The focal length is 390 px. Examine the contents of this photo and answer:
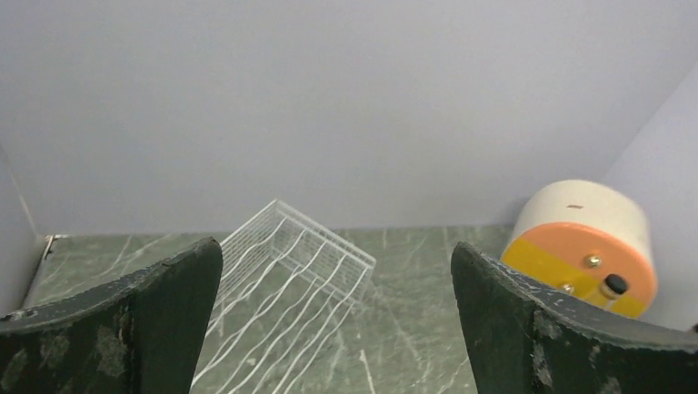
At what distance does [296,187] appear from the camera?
2.482 ft

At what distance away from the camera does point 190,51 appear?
550mm

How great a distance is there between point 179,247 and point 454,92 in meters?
0.58

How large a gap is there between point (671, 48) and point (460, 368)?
70.7 cm

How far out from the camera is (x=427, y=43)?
2.017ft

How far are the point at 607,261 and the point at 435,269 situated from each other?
313mm

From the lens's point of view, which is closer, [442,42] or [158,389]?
[158,389]

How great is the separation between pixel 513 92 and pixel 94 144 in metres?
0.72

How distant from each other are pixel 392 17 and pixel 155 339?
0.58 metres

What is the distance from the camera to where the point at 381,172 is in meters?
0.78

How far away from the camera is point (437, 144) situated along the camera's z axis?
76.0 cm

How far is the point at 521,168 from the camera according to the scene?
0.86 metres

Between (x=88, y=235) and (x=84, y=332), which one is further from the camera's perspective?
(x=88, y=235)

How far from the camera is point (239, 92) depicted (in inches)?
23.86

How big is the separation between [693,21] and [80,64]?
1006mm

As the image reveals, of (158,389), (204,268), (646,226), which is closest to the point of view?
(158,389)

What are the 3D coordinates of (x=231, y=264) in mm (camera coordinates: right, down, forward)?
(-216, 124, 720)

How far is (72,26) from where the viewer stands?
0.50 metres

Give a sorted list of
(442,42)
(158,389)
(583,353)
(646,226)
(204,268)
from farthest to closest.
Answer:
(646,226), (442,42), (204,268), (158,389), (583,353)

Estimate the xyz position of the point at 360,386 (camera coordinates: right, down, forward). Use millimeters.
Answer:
(18, 296, 609)

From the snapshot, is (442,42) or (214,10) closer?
(214,10)

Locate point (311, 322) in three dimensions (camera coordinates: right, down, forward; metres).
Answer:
(-0.064, 0.216, 0.671)

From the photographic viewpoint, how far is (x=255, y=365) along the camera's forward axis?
1.964 feet
